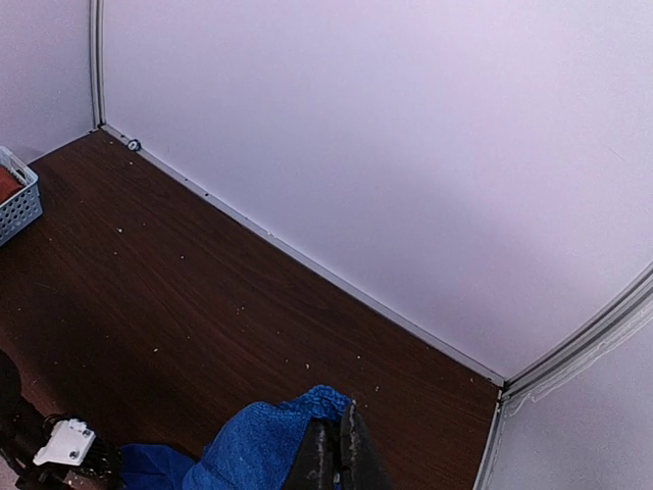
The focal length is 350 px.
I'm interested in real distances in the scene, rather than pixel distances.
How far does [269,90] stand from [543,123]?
16.00 inches

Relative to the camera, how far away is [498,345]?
0.56m

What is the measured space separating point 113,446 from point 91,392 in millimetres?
205

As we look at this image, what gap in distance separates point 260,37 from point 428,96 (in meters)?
0.28

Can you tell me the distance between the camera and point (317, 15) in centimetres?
41.5

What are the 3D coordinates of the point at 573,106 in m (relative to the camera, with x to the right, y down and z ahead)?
(0.293, -0.165, 0.325)

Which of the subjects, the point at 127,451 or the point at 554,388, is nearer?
the point at 127,451

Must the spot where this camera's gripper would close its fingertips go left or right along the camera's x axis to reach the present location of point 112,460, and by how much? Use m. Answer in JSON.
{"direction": "left", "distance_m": 0.181}

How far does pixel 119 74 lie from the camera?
2.160 feet

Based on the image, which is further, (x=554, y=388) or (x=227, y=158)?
(x=227, y=158)

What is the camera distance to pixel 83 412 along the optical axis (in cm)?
33.6

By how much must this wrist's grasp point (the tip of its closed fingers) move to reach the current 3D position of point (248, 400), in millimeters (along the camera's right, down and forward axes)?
(-115, 161, 340)

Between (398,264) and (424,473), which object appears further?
(398,264)

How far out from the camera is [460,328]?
57.7cm

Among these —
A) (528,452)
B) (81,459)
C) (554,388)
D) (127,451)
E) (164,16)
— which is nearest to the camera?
(81,459)

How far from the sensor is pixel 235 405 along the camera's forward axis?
42.1 centimetres

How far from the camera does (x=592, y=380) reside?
39.2cm

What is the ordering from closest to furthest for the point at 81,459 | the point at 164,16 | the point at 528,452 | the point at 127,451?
the point at 81,459, the point at 127,451, the point at 528,452, the point at 164,16

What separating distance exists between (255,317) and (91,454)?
343 mm

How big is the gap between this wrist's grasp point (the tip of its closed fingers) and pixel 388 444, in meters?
0.43

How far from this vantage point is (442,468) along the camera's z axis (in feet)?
1.40

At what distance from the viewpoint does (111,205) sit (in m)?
0.59

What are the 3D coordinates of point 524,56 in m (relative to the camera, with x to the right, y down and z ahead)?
(0.230, -0.222, 0.326)

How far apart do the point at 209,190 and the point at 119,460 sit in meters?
0.58

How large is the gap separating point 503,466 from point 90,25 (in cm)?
125.3

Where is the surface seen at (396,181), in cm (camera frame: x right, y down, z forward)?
(9.5, -9.1, 49.8)

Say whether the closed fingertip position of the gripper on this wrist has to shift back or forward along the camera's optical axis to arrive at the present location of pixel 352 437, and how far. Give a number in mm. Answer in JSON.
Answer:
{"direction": "back", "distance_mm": 17}
